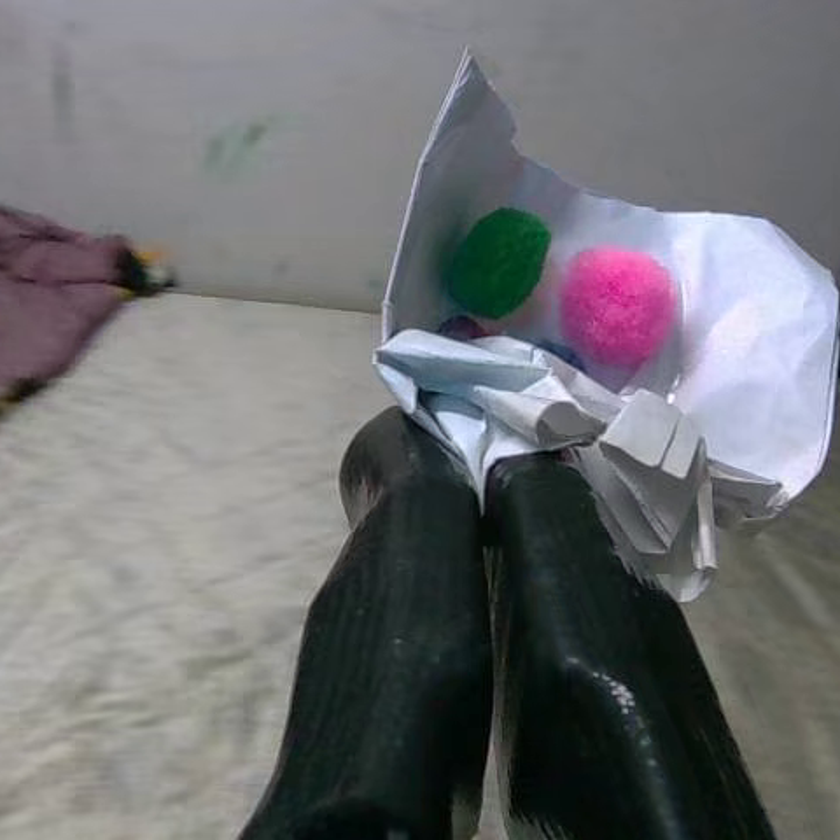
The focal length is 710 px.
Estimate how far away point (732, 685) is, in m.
0.62
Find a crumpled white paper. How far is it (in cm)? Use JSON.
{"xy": [620, 377], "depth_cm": 13.3}
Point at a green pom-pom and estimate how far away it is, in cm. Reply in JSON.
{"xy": [501, 259], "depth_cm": 12.8}
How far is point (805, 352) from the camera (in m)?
0.12
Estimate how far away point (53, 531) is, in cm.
73.1
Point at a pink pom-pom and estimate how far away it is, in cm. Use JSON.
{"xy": [613, 301], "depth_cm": 13.4}
